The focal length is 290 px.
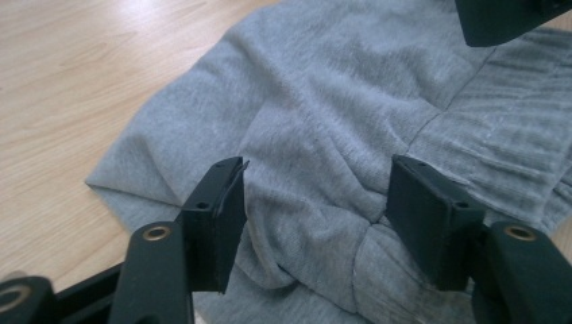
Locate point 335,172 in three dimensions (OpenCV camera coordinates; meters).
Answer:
(0.021, 0.004, 0.125)

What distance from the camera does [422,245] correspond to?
0.08m

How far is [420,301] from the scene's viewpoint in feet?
0.28

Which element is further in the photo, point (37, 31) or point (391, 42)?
point (37, 31)

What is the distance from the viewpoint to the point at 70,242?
5.33 inches

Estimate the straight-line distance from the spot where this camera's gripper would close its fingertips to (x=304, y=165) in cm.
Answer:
2.1

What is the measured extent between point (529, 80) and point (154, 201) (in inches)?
8.76

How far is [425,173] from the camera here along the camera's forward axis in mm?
87

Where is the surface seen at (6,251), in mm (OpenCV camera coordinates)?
(-127, 41, 132)

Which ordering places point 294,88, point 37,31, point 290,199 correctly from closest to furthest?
point 290,199 → point 294,88 → point 37,31

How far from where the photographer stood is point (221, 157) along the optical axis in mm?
149

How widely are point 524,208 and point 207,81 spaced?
0.544ft

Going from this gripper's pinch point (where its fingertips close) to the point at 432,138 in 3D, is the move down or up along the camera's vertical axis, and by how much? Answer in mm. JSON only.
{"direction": "up", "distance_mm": 19}

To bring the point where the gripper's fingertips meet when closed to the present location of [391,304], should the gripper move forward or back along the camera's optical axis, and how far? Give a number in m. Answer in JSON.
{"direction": "back", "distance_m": 0.024}

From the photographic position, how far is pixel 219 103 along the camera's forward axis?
172 millimetres

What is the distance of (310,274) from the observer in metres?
0.10

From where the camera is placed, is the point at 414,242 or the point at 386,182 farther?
the point at 386,182

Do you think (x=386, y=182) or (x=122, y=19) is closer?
(x=386, y=182)

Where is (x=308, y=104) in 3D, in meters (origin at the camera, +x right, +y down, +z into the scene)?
(0.011, -0.030, 0.155)

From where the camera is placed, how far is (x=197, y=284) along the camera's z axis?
0.237 feet

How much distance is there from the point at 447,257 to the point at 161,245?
0.220ft

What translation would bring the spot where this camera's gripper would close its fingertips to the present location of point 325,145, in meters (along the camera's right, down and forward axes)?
(0.008, -0.015, 0.020)

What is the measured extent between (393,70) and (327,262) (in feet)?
0.41

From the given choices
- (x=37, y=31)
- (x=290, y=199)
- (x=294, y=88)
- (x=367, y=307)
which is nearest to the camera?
(x=367, y=307)

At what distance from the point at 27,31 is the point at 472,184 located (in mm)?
329

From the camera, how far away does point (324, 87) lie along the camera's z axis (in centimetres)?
16.7
